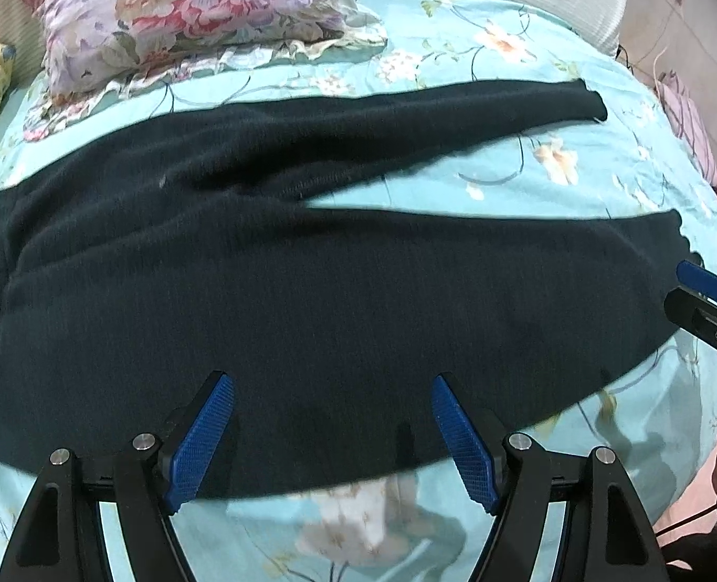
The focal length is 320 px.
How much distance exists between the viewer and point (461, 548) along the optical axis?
0.124 m

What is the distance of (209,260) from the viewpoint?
165 millimetres

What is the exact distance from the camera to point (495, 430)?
80mm

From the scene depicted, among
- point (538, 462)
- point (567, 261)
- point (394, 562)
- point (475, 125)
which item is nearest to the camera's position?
point (538, 462)

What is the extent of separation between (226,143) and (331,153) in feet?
0.226

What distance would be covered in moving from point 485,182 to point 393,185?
0.073 metres

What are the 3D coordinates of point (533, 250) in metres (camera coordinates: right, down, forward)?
(0.118, -0.027, 0.194)

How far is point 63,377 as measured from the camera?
127mm

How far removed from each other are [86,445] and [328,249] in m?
0.185

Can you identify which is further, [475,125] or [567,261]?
[475,125]

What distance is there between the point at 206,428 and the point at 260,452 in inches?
2.46

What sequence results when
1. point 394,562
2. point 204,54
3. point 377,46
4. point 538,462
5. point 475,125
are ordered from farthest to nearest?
point 377,46 → point 204,54 → point 475,125 → point 394,562 → point 538,462

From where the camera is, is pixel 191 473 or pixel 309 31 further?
pixel 309 31

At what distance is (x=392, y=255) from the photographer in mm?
183

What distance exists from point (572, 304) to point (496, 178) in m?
0.111

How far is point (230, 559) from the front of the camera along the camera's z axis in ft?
0.368

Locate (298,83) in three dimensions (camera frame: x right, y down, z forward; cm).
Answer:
(-5.3, -20.1, 26.2)

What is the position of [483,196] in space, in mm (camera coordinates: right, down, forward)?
(93, -69, 218)

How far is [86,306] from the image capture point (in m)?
0.145

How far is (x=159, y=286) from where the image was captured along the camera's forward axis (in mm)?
157

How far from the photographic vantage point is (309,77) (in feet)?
0.877

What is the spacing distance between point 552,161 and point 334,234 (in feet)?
0.716
